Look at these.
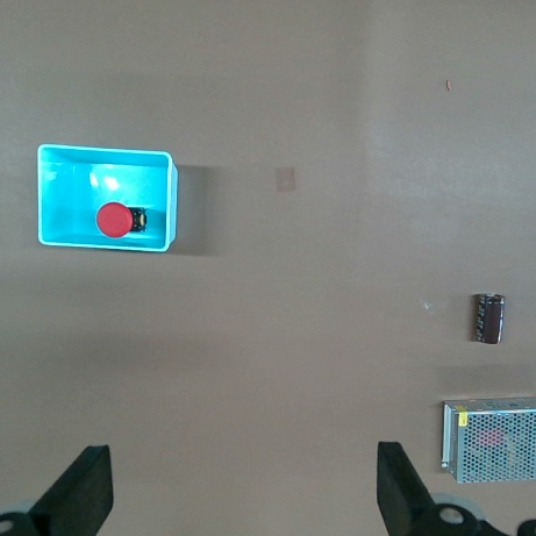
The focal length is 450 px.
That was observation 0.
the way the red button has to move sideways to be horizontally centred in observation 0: right.
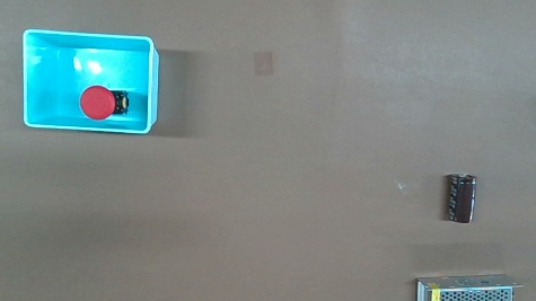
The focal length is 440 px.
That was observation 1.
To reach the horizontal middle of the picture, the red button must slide right.
